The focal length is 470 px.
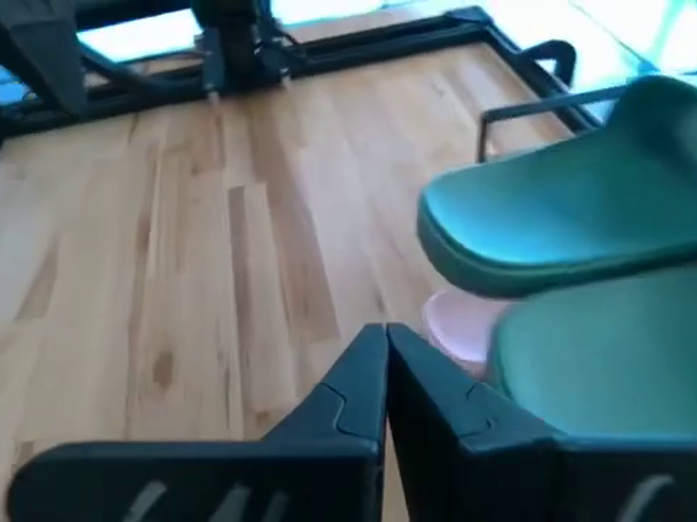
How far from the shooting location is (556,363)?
18.1 cm

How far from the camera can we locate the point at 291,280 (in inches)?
17.47

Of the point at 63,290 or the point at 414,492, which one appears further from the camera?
the point at 63,290

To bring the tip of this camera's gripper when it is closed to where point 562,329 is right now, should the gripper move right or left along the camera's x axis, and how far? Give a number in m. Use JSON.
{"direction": "right", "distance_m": 0.077}

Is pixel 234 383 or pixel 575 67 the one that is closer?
pixel 234 383

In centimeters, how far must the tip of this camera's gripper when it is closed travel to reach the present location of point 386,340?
1.6

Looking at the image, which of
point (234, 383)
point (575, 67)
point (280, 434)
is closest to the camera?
point (280, 434)

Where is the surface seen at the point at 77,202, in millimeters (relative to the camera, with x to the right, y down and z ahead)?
(-322, -70, 553)

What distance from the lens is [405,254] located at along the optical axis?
1.481 ft

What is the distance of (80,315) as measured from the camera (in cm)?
43.9

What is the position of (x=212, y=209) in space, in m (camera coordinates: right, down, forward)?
(-0.150, -0.057, 0.520)

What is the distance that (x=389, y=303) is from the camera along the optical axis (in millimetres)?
416

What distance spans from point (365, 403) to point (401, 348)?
0.93 inches

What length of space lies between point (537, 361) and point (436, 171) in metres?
0.373

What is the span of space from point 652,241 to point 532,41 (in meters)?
0.573

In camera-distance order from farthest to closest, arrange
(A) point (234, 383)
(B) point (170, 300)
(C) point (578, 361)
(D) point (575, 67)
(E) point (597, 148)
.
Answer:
(D) point (575, 67) > (B) point (170, 300) > (A) point (234, 383) > (E) point (597, 148) > (C) point (578, 361)

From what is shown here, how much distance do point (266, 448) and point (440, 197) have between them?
0.213 meters

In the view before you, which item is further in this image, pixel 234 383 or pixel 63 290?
pixel 63 290

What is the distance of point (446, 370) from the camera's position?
0.260 feet

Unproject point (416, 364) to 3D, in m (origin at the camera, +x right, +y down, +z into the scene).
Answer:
(0.012, 0.018, 0.081)

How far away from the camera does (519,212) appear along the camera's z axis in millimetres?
231

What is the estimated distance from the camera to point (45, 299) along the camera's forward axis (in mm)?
456

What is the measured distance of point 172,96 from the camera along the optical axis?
0.677 metres

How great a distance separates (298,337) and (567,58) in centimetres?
51.3

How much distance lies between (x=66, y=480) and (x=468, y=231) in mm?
204

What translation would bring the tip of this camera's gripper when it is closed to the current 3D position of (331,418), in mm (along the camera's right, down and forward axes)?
(-12, 2, -46)

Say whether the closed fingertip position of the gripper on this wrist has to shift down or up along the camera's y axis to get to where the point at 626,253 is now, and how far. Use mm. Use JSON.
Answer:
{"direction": "up", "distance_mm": 23}
